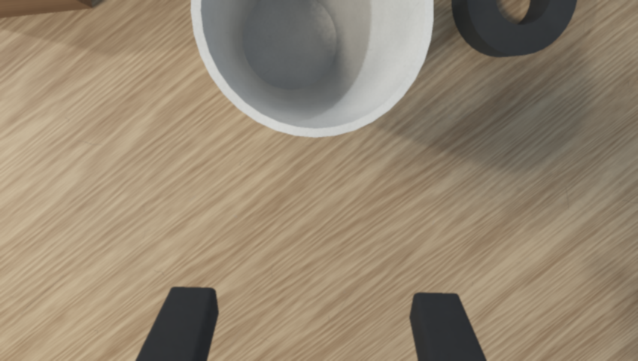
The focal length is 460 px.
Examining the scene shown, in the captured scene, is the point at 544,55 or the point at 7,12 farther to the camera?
the point at 544,55

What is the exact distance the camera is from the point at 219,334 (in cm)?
27.6

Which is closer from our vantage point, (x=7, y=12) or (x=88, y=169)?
(x=7, y=12)

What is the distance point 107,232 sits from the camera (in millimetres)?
254

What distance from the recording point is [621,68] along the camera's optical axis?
0.921 feet

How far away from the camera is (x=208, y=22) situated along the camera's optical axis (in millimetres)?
155

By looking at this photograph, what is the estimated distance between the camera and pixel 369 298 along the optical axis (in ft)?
0.941

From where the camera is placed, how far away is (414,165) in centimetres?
27.3

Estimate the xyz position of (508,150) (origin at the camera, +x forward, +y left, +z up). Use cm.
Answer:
(28.0, -11.6, 1.9)

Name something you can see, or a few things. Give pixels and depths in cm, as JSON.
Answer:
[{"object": "cup", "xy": [313, 58], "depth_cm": 24.8}]

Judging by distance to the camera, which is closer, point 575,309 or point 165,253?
point 165,253

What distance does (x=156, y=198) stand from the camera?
254mm

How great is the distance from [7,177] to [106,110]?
2.48 inches

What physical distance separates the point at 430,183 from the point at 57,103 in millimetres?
211

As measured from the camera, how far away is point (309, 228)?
27.1cm

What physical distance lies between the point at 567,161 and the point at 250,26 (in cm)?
21.0

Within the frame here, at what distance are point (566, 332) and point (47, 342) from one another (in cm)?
33.0

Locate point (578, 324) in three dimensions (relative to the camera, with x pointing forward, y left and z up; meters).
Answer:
(0.315, -0.179, -0.099)
